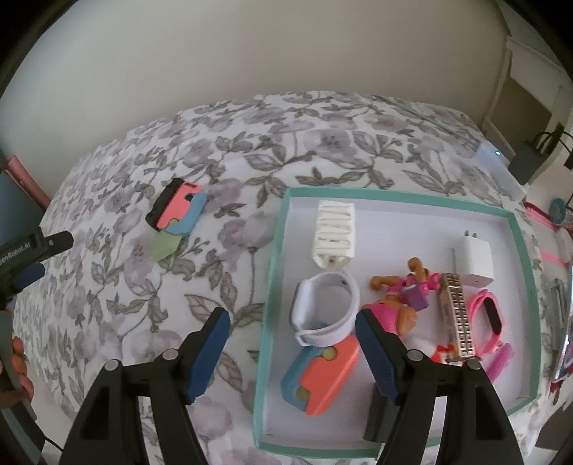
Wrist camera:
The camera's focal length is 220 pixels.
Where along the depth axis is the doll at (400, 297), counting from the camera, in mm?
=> 152 millimeters
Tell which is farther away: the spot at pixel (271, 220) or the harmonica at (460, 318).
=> the spot at pixel (271, 220)
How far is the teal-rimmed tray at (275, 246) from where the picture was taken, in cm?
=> 18.8 centimeters
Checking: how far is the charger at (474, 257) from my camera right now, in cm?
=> 15.7 centimeters
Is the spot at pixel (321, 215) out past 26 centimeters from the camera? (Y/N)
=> N
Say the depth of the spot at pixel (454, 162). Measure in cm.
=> 24.9 centimeters
